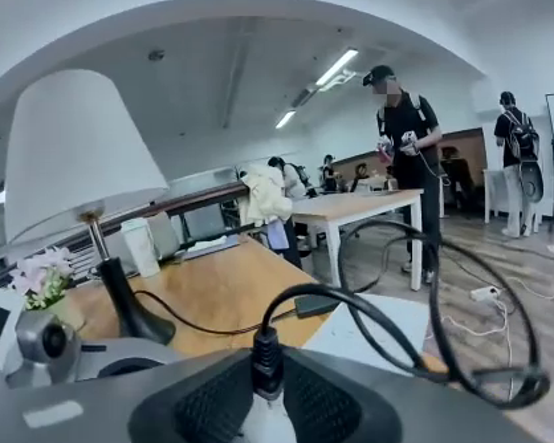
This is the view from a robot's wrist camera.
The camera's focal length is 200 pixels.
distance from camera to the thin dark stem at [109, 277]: 0.20 m
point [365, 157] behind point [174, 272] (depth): 4.21 m
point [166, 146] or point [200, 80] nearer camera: point [200, 80]
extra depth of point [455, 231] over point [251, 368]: 2.02 m
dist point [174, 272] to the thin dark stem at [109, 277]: 0.36 m
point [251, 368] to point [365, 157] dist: 5.42 m
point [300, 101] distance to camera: 4.18 m
